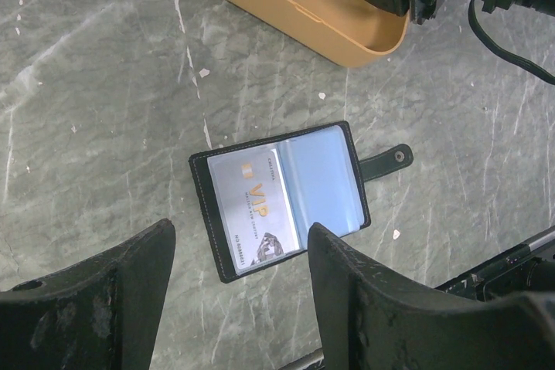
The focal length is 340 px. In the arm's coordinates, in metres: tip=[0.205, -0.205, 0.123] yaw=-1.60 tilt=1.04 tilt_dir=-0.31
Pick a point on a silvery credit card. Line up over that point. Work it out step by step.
Silvery credit card: at (244, 170)
Spot straight below the gripper: (181, 221)
Offset right in the picture ~ 0.048 m
Offset up in the picture ~ 0.041 m
Picture right, in the arm's axes = (cos(yaw), sin(yaw)) = (cos(-1.60), sin(-1.60)) = (-0.029, -1.000)
Picture up, in the arm's axes = (-sin(yaw), cos(yaw)) = (1.000, -0.029)
Move = offset right * picture right + offset up * picture up = 0.048 * (-0.029, -1.000) + 0.041 * (1.000, -0.029) = (0.040, -0.049) m
Target = tip + move = (0.205, -0.205) + (0.040, -0.049) = (0.245, -0.254) m
Length of the move = sqrt(0.040**2 + (-0.049)**2) = 0.063 m
Lined up before moving (within 0.02 m)? 0.063 >= 0.02, so no
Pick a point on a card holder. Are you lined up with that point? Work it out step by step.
Card holder: at (313, 152)
Spot straight below the gripper: (181, 221)
Offset right in the picture ~ 0.110 m
Offset up in the picture ~ 0.060 m
Picture right, in the arm's axes = (cos(yaw), sin(yaw)) = (cos(-1.60), sin(-1.60)) = (-0.029, -1.000)
Picture up, in the arm's axes = (-sin(yaw), cos(yaw)) = (1.000, -0.029)
Move = offset right * picture right + offset up * picture up = 0.110 * (-0.029, -1.000) + 0.060 * (1.000, -0.029) = (0.057, -0.112) m
Target = tip + move = (0.205, -0.205) + (0.057, -0.112) = (0.262, -0.317) m
Length of the move = sqrt(0.057**2 + (-0.112)**2) = 0.126 m
Lined up (within 0.02 m)? 0.126 >= 0.02, so no
